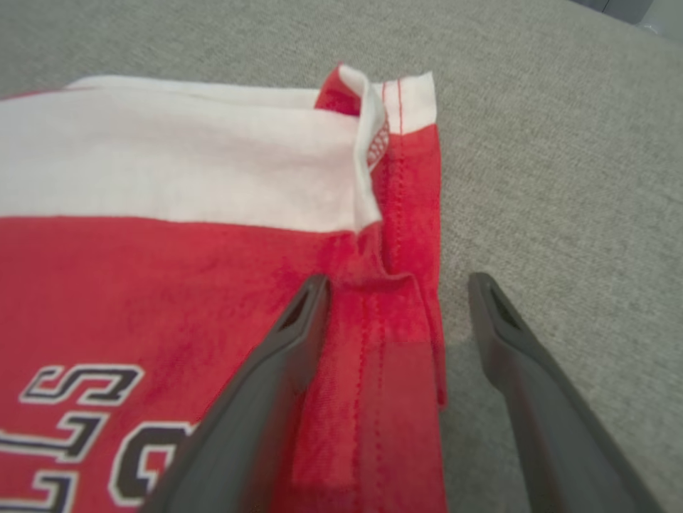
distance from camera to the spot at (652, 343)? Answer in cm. Approximately 8.9 cm.
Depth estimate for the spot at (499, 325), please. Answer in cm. Maybe 8.0 cm.
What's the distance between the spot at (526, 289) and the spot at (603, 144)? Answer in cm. That's roughly 6.5 cm.
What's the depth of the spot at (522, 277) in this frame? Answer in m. I'd say 0.099 m.
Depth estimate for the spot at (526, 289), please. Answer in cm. About 9.8 cm from the camera.
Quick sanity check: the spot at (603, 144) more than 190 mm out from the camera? Nope.
